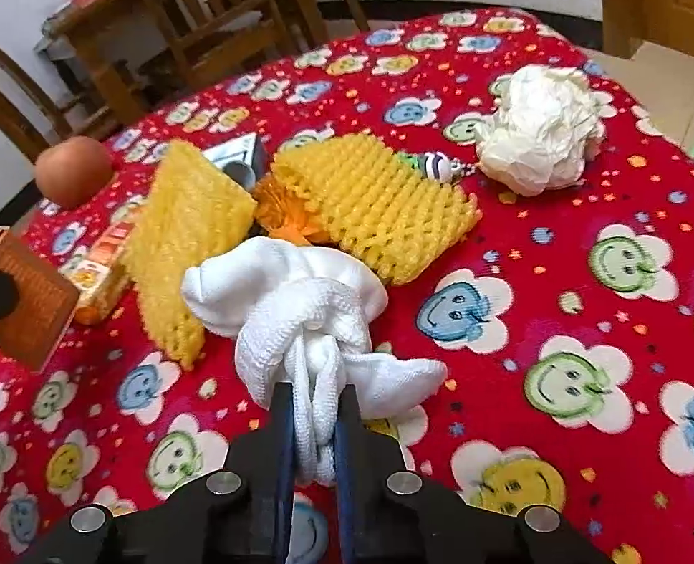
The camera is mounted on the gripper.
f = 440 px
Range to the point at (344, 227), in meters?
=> 0.160 m
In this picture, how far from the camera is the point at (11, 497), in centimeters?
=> 16.4 cm
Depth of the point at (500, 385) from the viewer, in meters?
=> 0.140 m
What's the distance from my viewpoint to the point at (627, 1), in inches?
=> 42.4 in
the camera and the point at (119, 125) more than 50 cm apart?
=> yes
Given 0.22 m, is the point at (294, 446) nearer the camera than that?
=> yes
